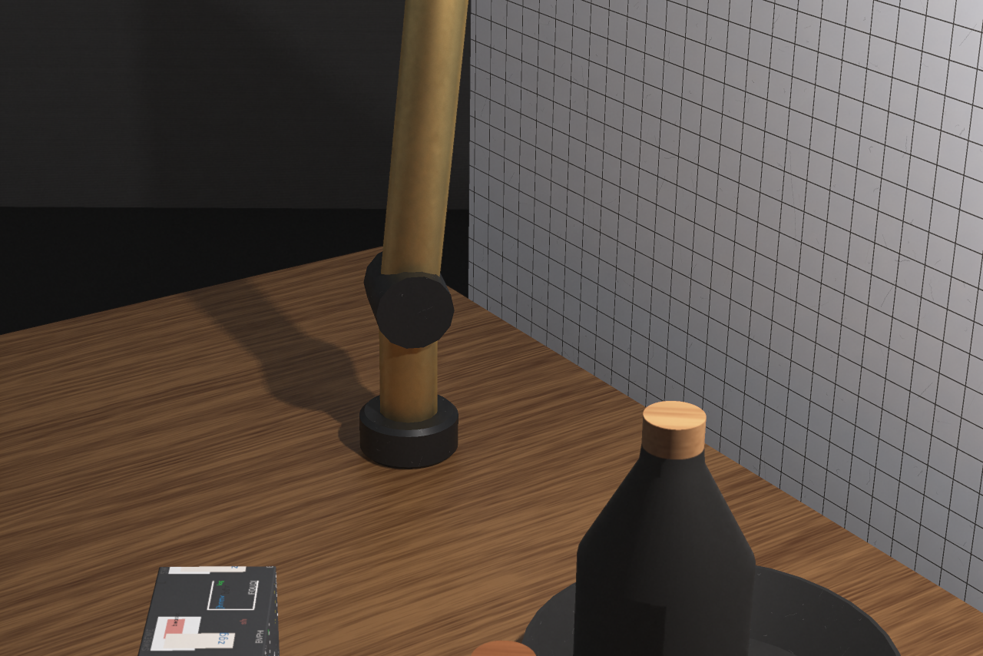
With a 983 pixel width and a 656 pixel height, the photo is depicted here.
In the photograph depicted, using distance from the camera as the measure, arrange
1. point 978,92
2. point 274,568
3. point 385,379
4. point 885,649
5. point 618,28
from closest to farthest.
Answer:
1. point 274,568
2. point 885,649
3. point 978,92
4. point 385,379
5. point 618,28

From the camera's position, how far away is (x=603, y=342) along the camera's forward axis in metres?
1.822

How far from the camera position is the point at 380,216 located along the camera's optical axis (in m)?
4.517

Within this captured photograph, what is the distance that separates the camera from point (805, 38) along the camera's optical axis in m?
1.489

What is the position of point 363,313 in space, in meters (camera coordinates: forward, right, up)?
(1.757, -0.120, 0.013)

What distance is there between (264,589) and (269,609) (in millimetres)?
19

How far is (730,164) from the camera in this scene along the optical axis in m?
1.601

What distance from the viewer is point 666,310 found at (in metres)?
1.725

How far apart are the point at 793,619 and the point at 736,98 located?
505 mm

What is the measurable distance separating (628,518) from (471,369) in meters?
0.763

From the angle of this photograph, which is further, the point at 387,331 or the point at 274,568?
the point at 387,331

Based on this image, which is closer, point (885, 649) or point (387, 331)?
point (885, 649)

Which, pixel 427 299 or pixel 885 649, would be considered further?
pixel 427 299

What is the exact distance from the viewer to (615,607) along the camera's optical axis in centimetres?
89.4

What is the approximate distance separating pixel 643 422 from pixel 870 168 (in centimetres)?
63.8

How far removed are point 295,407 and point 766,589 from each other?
0.483m

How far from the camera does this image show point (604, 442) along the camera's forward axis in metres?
1.529

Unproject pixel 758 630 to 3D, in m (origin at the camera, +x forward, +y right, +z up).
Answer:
(1.264, 0.180, -0.204)

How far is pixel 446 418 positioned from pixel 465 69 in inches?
118.61

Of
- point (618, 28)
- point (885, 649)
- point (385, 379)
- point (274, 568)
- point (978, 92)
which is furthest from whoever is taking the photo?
point (618, 28)

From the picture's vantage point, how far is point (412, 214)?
4.622 feet

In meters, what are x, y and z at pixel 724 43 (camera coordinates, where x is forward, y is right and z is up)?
(1.573, 0.196, 0.239)

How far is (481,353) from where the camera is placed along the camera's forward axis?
5.512 feet
